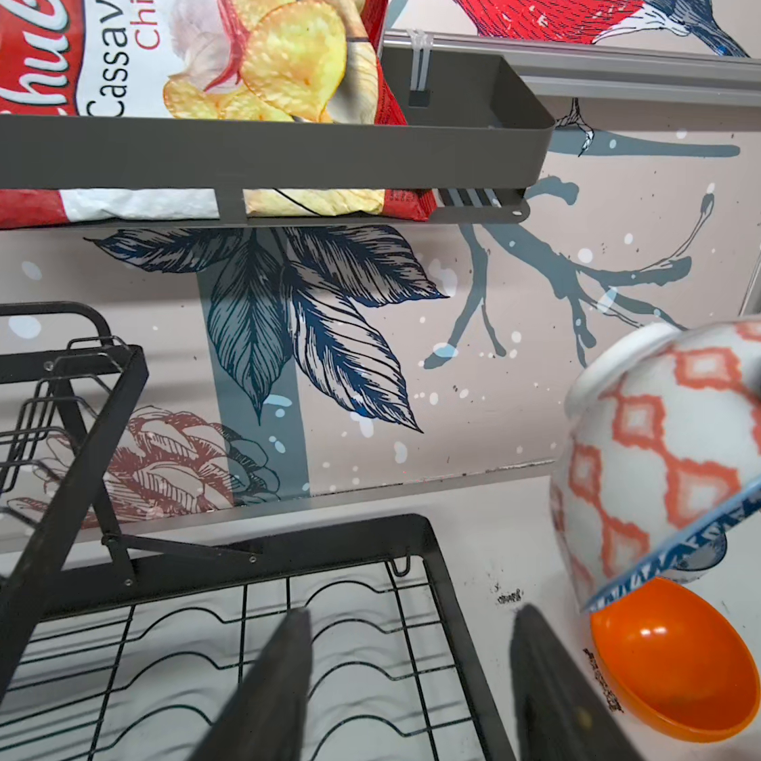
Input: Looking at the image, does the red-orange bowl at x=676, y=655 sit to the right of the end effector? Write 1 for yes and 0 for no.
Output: 1
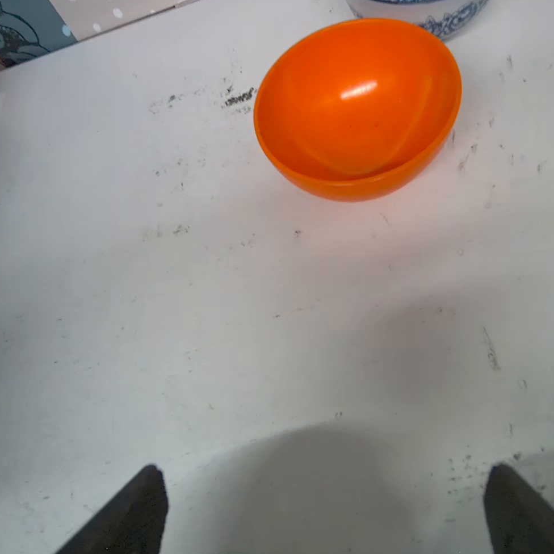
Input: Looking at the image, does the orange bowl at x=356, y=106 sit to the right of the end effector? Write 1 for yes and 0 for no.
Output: 1
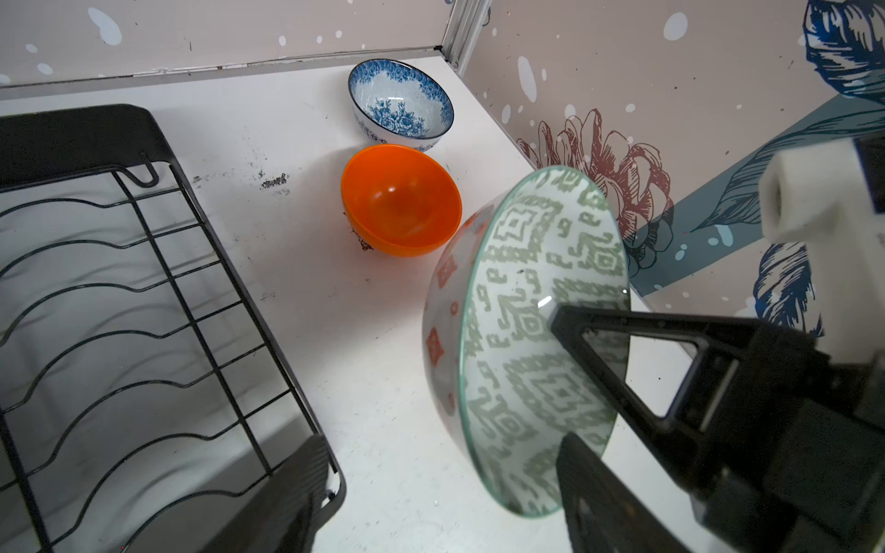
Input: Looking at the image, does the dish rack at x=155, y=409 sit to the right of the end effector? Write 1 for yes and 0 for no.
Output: 0
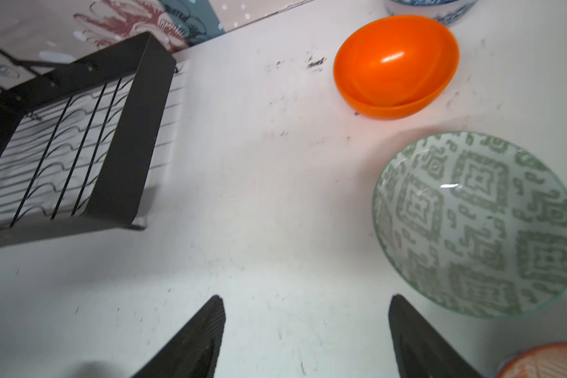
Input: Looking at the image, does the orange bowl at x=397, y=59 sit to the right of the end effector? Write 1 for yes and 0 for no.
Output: 1
